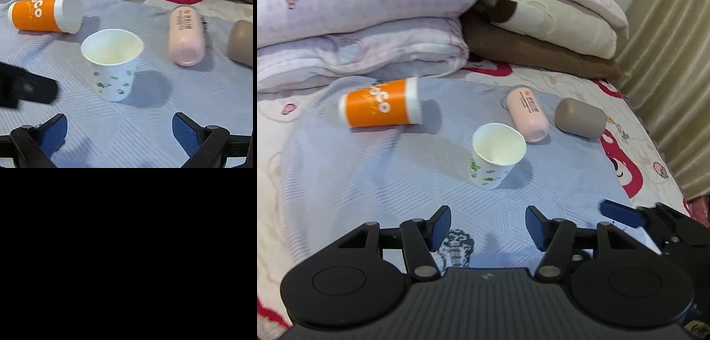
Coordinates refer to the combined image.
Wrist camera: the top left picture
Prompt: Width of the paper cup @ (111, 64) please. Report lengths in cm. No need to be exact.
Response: 7 centimetres

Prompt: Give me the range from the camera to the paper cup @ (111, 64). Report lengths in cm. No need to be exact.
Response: 24 centimetres

